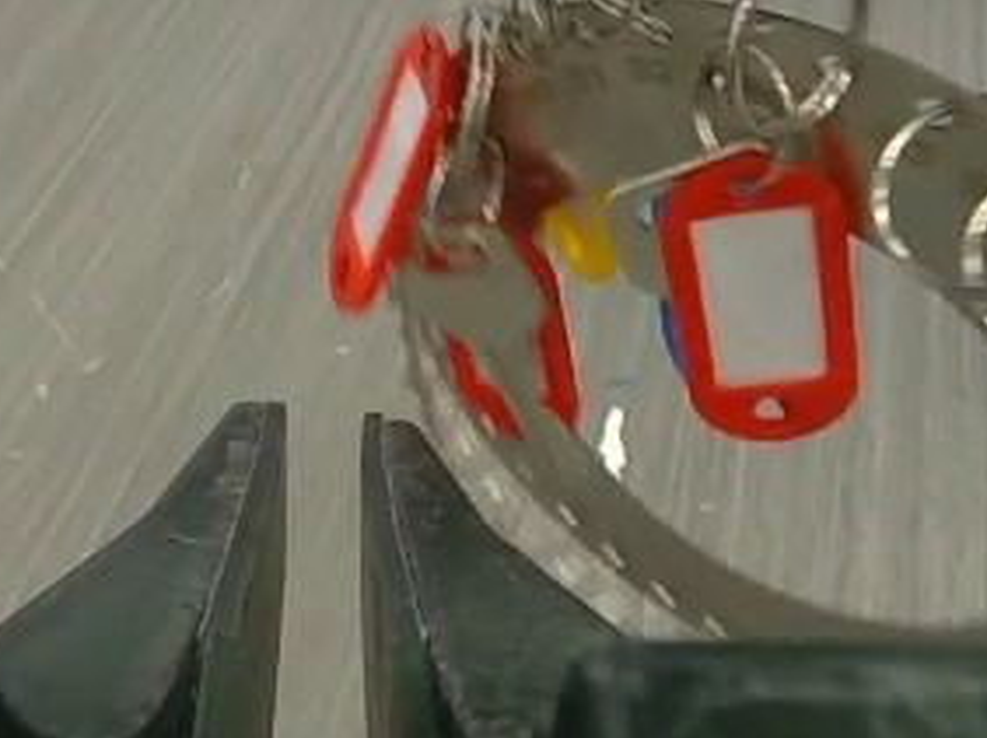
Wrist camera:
To tow the red key tag located at (x=761, y=271) further from the centre of the photo, which side of it should the rope be tied to, left or right?
A. right
B. left
A
Suppose the picture is mirrored left-to-right. Is the red key tag located at (x=761, y=271) then to the right or left of the yellow tag located at (x=582, y=239)?
A. left
B. right
A
